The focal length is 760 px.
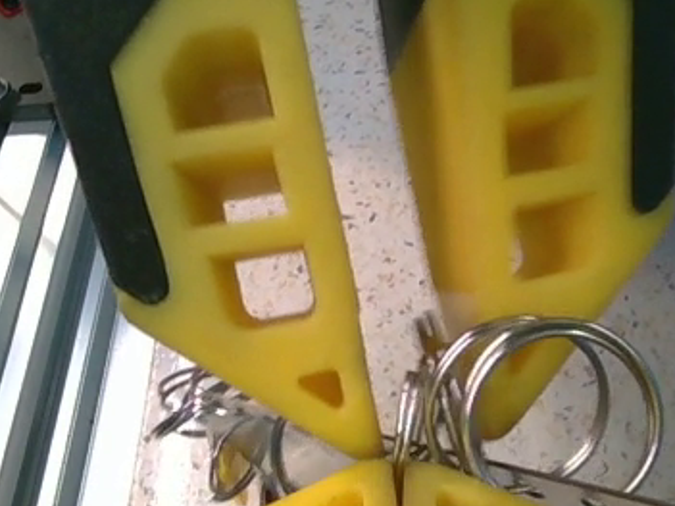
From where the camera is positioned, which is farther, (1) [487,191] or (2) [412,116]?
(2) [412,116]

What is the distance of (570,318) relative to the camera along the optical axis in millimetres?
93

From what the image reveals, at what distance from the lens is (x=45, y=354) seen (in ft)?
0.933

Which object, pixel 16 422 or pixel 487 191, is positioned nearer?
pixel 487 191

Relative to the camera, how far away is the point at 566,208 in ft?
0.304

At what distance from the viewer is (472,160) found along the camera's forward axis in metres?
0.086

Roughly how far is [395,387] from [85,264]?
13.6 cm

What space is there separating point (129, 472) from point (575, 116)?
8.38 inches

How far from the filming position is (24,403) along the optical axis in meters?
0.275

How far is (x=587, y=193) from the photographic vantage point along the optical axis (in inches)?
3.49

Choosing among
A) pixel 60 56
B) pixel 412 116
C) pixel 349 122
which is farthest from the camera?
pixel 349 122

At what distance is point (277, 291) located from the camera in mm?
275

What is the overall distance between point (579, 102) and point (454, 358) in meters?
0.035

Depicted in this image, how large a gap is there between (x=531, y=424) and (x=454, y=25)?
18.3cm

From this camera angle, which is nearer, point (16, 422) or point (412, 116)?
point (412, 116)

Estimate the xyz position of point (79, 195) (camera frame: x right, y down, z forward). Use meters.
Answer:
(-0.107, -0.024, 0.321)

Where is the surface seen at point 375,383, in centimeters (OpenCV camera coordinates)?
(1.3, 4.4, 25.5)

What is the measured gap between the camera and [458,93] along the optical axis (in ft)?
0.279

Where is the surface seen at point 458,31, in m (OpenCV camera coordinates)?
(0.013, -0.025, 0.082)

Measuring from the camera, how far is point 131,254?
85mm

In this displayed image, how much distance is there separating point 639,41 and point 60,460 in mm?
239

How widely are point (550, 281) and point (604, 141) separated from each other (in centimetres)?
1.8

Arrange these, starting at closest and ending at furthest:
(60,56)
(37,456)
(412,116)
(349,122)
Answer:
(60,56)
(412,116)
(37,456)
(349,122)
